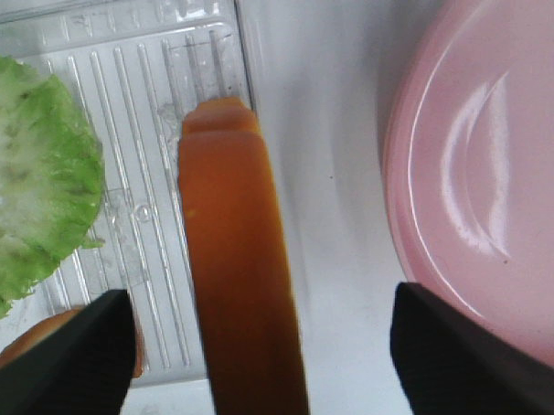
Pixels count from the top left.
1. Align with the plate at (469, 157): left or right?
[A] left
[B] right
B
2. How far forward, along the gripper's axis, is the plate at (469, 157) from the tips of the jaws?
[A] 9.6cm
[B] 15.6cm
A
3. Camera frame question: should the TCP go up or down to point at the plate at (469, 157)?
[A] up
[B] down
A
